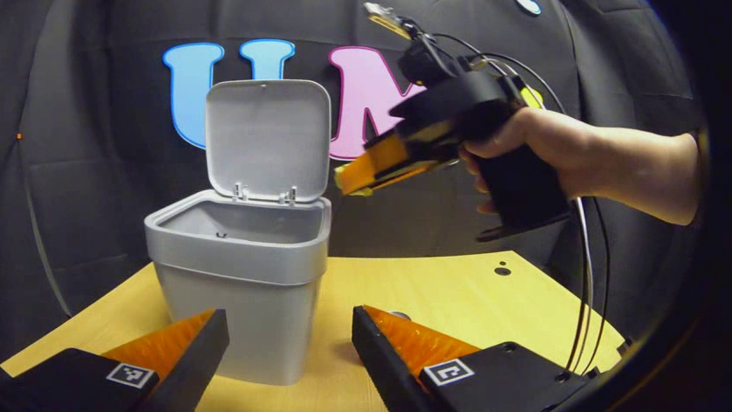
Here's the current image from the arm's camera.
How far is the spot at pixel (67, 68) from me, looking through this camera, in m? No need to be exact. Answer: The distance between the lens and the spot at pixel (67, 68) is 0.31 m.
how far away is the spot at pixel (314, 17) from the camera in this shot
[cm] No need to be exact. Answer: The spot at pixel (314, 17) appears at a camera distance of 50 cm.
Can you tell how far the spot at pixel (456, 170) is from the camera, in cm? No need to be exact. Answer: Measured from the camera, the spot at pixel (456, 170) is 74 cm away.
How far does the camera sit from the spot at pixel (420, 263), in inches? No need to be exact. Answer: Relative to the camera, the spot at pixel (420, 263) sits at a depth of 32 in.
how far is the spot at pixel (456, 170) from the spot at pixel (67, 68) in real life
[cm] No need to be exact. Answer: Going straight from the spot at pixel (67, 68) to the spot at pixel (456, 170) covers 113 cm.
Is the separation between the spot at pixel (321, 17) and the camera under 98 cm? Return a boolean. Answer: true
